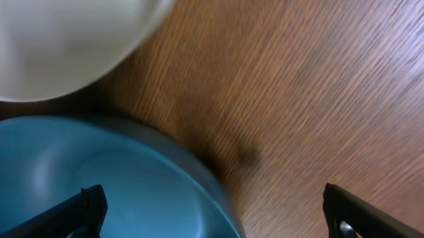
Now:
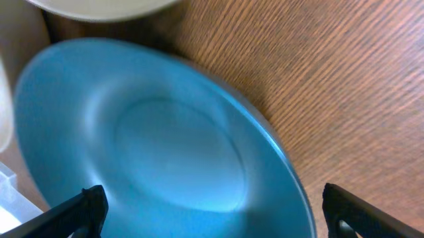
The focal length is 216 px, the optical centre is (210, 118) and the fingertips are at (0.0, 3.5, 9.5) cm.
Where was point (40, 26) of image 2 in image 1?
out of view
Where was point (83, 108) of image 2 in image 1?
[32, 172]
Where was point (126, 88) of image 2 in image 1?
[73, 149]
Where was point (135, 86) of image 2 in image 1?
[81, 146]
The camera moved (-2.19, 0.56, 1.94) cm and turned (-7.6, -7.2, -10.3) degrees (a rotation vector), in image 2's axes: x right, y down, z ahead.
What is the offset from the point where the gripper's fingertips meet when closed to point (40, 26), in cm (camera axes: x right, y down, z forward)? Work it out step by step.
In image 1: out of view, so can't triangulate
Depth ≈ 14.6 cm
Right of the camera ≈ -11.7 cm
Down from the camera ≈ -6.3 cm
From the fingertips = (right, down, depth) - fingertips = (-11.7, -6.3, 14.6) - (0.0, 3.5, 9.5) = (-11.7, -9.8, 5.1) cm
Is that point where the fingertips would close? no
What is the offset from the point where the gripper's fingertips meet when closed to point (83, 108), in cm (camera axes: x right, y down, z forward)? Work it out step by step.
In image 1: (32, 172)
Lens distortion: small, but the shift is too small to rely on once the turn is undone
Depth ≈ 15.4 cm
Right of the camera = (x - centre x) * depth / focal length = (83 - 210) * 15.4 / 216 = -9.1 cm
Down from the camera = (y - centre y) * depth / focal length = (108 - 118) * 15.4 / 216 = -0.7 cm
From the fingertips = (right, down, depth) - fingertips = (-9.1, -0.7, 15.4) - (0.0, 3.5, 9.5) = (-9.1, -4.2, 5.9) cm
Is that point where the fingertips would close? no
